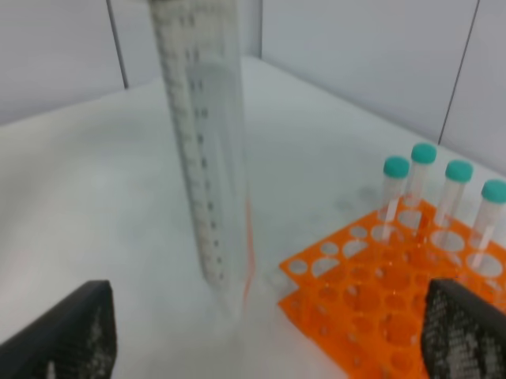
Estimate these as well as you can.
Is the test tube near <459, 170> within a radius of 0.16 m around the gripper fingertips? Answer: No.
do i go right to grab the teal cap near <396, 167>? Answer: Yes.
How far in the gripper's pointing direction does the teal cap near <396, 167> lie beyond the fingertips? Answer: ~289 mm.
